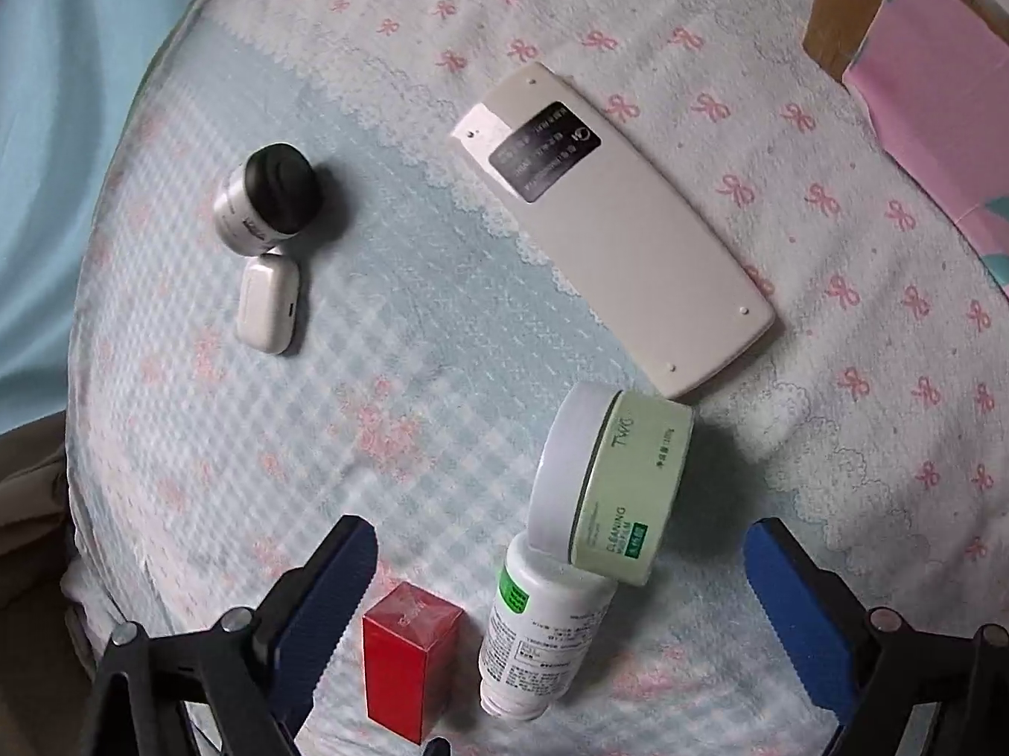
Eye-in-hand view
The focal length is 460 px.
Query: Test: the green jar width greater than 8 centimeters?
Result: No
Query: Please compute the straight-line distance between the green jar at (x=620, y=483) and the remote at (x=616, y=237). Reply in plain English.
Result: roughly 9 centimeters
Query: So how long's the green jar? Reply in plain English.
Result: It's 6 centimeters long.
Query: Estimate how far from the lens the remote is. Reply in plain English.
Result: It's 17 centimeters away.
